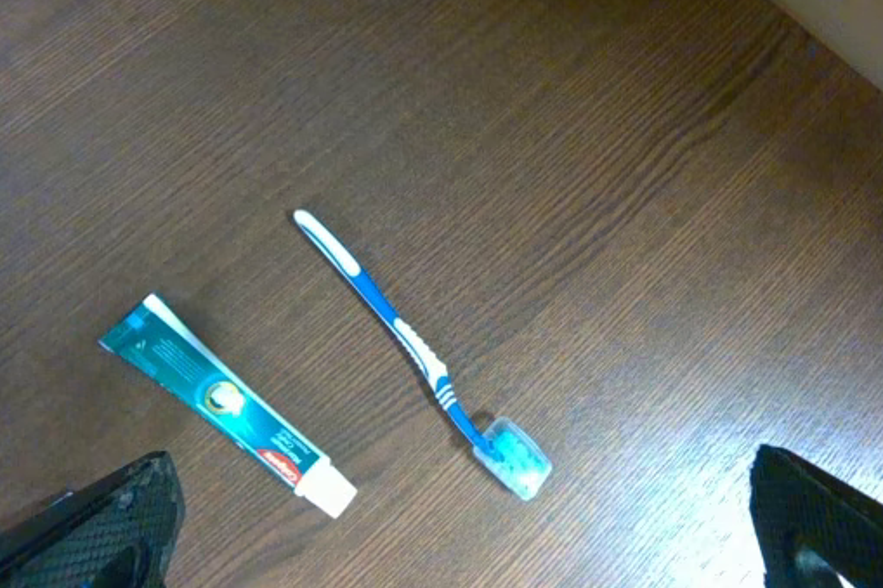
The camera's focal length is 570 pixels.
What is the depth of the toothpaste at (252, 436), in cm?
28.6
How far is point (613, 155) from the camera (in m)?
0.331
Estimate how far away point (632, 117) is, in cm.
33.9
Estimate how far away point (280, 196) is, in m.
0.313
